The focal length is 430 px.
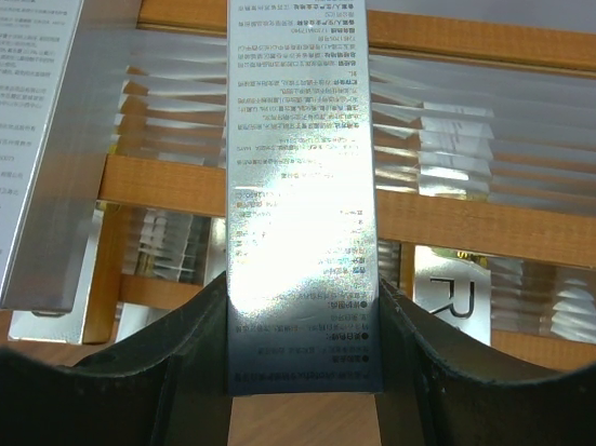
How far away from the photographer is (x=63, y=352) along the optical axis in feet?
1.474

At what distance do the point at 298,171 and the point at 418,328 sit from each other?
0.198 feet

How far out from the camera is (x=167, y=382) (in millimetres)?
70

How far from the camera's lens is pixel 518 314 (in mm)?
348

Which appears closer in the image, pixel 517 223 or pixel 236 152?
pixel 236 152

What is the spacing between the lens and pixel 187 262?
38.6 cm

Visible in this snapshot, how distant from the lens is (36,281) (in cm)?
14.2

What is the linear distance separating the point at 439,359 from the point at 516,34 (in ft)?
0.556

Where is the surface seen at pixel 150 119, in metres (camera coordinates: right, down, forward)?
(-0.065, -0.046, 0.189)

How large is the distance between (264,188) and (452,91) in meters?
0.112

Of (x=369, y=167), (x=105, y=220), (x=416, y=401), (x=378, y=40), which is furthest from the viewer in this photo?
(x=105, y=220)

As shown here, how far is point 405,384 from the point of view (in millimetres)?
87

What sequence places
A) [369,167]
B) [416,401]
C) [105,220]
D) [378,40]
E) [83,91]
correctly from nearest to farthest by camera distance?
[416,401] < [369,167] < [83,91] < [378,40] < [105,220]

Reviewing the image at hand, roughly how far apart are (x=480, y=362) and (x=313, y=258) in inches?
2.41

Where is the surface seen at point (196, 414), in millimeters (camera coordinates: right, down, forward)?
(-21, 39, 87)

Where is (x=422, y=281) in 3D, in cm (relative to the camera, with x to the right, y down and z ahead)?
(7.4, 3.5, 25.1)

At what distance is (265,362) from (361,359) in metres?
0.027

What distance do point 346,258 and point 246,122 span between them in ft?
0.172

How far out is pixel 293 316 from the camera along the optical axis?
0.394 feet

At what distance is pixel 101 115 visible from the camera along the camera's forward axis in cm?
17.3

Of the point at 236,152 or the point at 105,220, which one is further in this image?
the point at 105,220

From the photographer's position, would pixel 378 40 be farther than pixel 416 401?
Yes

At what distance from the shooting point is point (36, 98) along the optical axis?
0.146 metres
